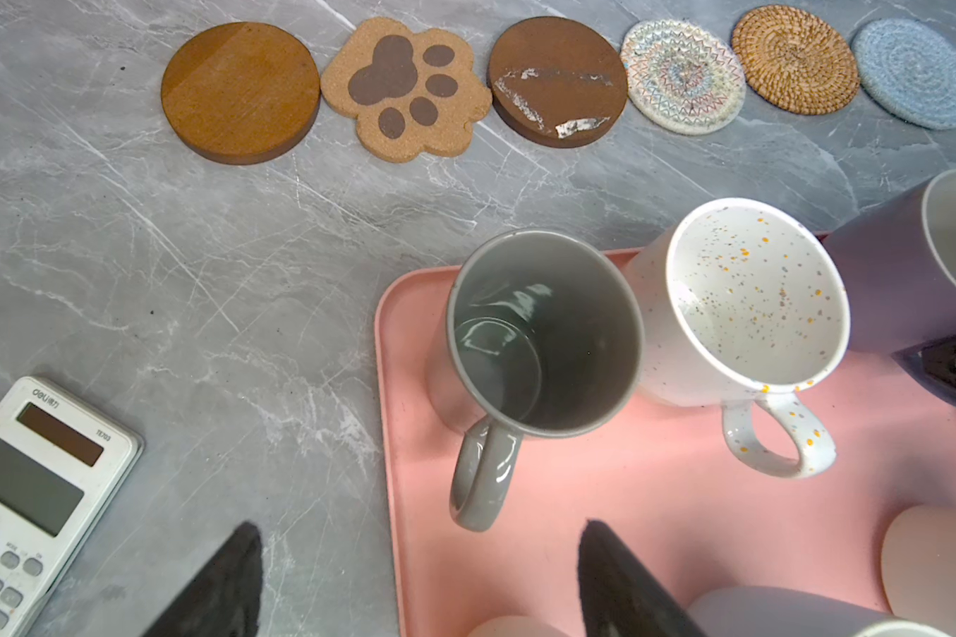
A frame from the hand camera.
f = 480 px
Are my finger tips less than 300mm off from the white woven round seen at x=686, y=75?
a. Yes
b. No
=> b
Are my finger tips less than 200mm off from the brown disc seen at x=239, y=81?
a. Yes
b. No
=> b
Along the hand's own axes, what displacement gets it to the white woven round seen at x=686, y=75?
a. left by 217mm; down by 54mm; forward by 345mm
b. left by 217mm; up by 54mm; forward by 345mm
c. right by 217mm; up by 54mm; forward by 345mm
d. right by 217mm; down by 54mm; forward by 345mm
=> c
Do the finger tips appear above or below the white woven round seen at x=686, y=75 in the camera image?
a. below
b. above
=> a
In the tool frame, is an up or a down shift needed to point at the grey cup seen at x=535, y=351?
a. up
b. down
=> b
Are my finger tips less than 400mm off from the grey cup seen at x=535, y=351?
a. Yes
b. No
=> a
